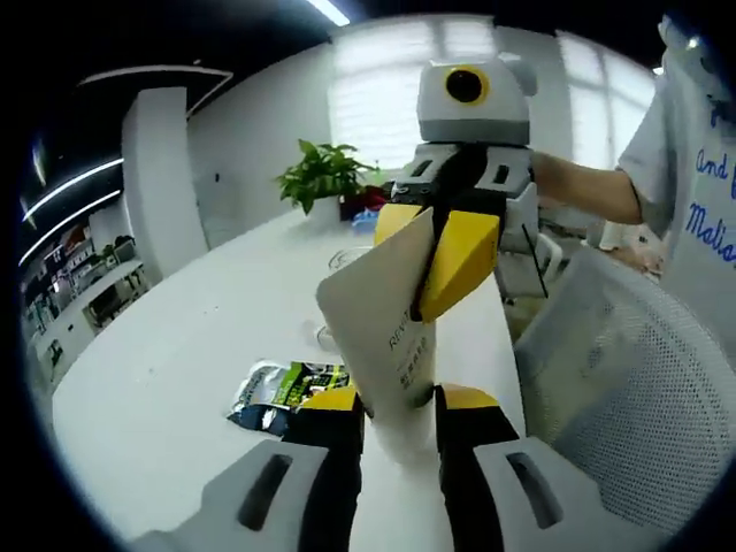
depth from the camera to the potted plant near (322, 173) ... 855mm.
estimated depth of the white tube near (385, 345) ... 78mm.
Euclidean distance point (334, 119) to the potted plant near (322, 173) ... 1602mm.
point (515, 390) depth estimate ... 234mm.
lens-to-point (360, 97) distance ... 1795mm.
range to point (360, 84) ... 1725mm.
